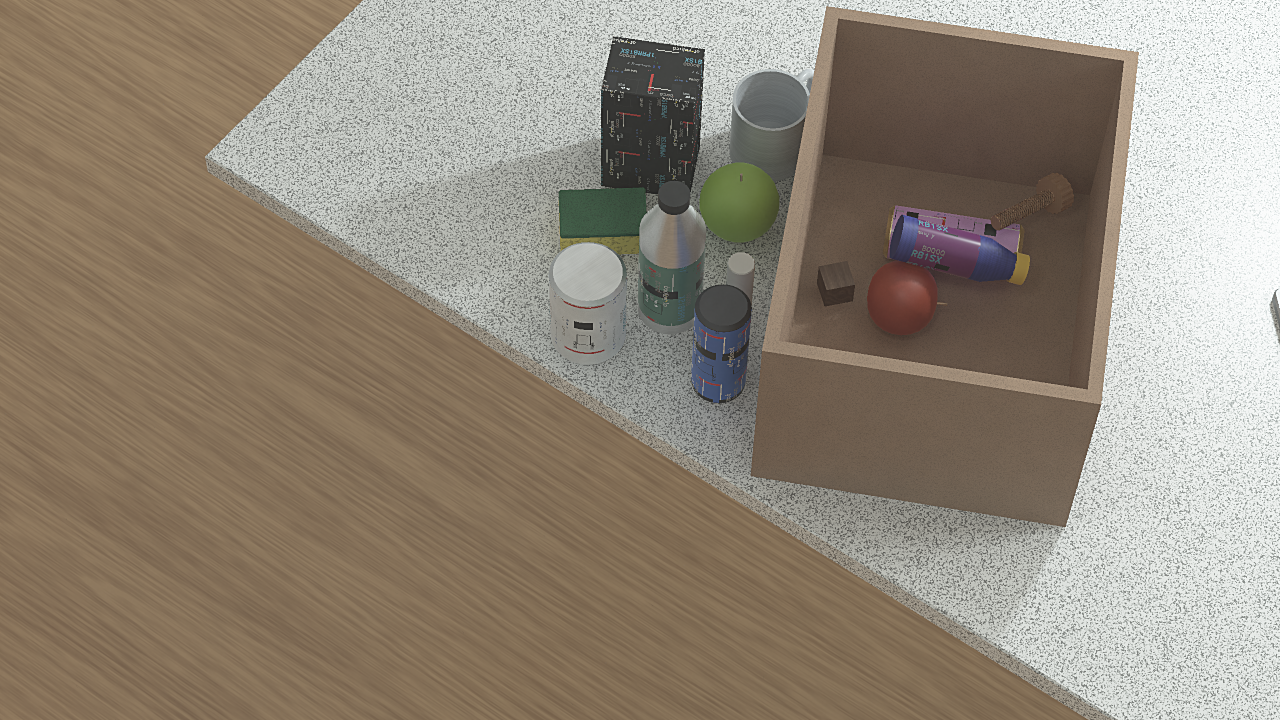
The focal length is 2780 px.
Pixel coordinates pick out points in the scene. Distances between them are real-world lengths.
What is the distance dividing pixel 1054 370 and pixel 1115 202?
22.4cm

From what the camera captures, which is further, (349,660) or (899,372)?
(349,660)

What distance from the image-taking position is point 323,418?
3.501 meters

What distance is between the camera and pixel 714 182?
2.743 m

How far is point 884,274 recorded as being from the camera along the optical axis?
2.682 meters

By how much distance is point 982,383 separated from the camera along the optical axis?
243.9cm

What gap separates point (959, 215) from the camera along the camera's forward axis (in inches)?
108.16

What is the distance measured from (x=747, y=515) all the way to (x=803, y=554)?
0.087 meters

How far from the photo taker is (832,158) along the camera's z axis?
9.315 feet

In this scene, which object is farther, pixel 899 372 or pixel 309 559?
pixel 309 559

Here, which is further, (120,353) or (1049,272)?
(120,353)

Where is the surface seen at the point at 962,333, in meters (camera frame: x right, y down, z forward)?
(0.316, -0.026, 2.726)

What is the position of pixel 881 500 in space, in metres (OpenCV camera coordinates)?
(0.228, 0.133, 2.627)

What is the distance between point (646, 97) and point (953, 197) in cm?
34.9

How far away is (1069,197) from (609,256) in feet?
1.540

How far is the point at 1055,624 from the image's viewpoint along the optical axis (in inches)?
100.74

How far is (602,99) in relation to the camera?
2.699m
